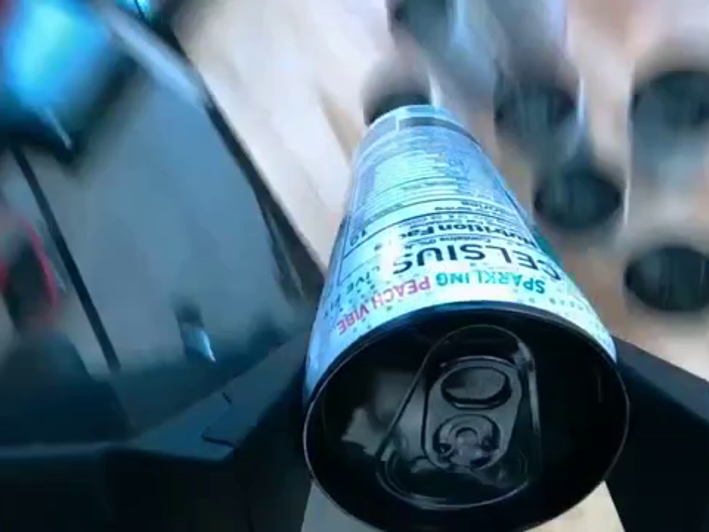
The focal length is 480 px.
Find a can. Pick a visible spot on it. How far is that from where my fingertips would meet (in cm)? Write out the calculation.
Where the fingertips would meet: at (453, 347), depth: about 10.9 cm
Can: at (466, 404), depth: about 8.1 cm
Forward = object depth - fingertip depth = 8.1 - 10.9 = -2.8 cm
Right of the fingertips: about -0.1 cm
Down from the fingertips: about 0.5 cm
Straight-line distance = sqrt(forward^2 + right^2 + down^2) = sqrt((-2.8)^2 + (-0.1)^2 + 0.5^2) = 2.8 cm
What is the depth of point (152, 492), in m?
0.044
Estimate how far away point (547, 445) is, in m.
0.085
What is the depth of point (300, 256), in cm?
56.1
